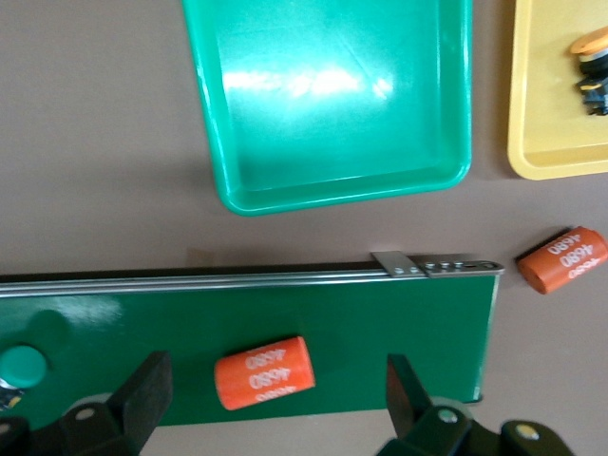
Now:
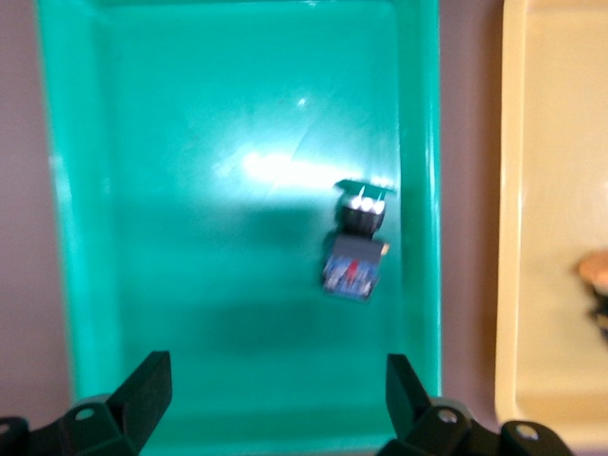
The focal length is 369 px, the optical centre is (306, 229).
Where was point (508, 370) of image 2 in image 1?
[518, 126]
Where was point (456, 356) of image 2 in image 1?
[479, 128]
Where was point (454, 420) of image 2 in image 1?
on the gripper
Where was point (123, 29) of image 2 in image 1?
out of view
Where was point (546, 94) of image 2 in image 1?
out of view
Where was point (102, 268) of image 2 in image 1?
[219, 76]
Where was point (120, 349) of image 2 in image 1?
[236, 143]
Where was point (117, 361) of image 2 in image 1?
[236, 152]
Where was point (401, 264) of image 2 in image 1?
[439, 58]
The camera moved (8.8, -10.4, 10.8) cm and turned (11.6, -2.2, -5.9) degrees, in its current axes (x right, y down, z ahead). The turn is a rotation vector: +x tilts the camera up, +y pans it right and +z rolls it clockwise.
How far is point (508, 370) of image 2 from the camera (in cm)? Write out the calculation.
In image 1: (518, 126)
Lens distortion: small
Without the rotation = (518, 126) rotated by (-11.6, 2.2, 5.9) degrees = (536, 224)
Parallax in y = 224 - 370 = -146 px
Pixels from centre = 224 - 229 = -5 px
Depth = (focal length * move down - pixels from centre * move ahead) / parallax = (369 * (-10.4) - (-5) * 10.8) / (-146) = (-3837.6 - (-54)) / (-146) = -3783.6 / (-146) = 25.9 cm
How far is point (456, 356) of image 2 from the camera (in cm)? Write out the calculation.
In image 1: (479, 128)
Lens distortion: small
Without the rotation = (479, 128) rotated by (-11.6, 2.2, 5.9) degrees = (497, 222)
Parallax in y = 222 - 356 = -134 px
Pixels from centre = 222 - 229 = -7 px
Depth = (focal length * move down - pixels from centre * move ahead) / parallax = (369 * (-10.4) - (-7) * 10.8) / (-134) = (-3837.6 - (-75.6)) / (-134) = -3762 / (-134) = 28.1 cm
